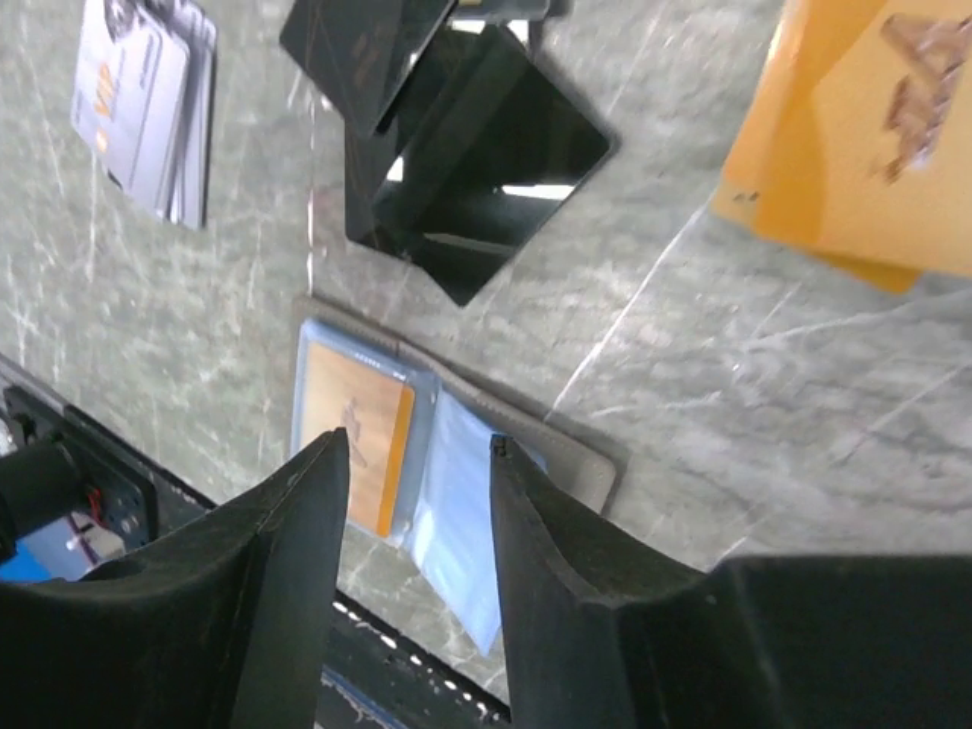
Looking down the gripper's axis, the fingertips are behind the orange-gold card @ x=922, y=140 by 4.6cm.
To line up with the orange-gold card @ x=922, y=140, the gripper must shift right.
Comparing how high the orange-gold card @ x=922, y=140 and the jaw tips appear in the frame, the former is higher.
